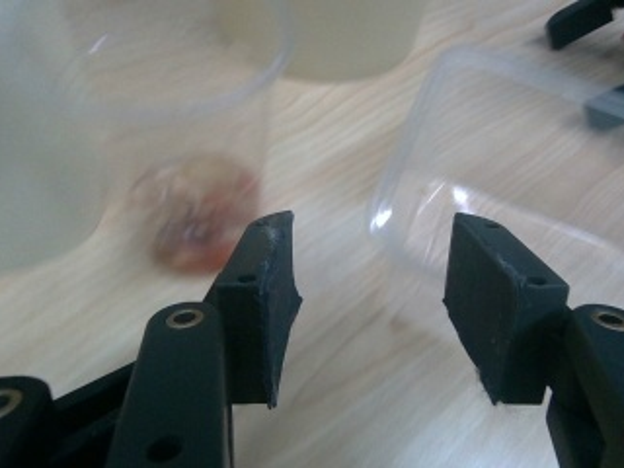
how much further back is the surface at [414, 231] compared to the surface at [94, 297]
(in inches) Roughly is fine. 1 in.
how much further back is the surface at [133, 98] compared to the surface at [176, 357]
(in inches) Roughly is fine. 6 in.
how much further back is the surface at [418, 252] compared to the surface at [260, 322]
(in inches) Roughly is fine. 4 in.
So how far away from us is the surface at [86, 88] in this picture? (in inches) Roughly is fine. 9 in.
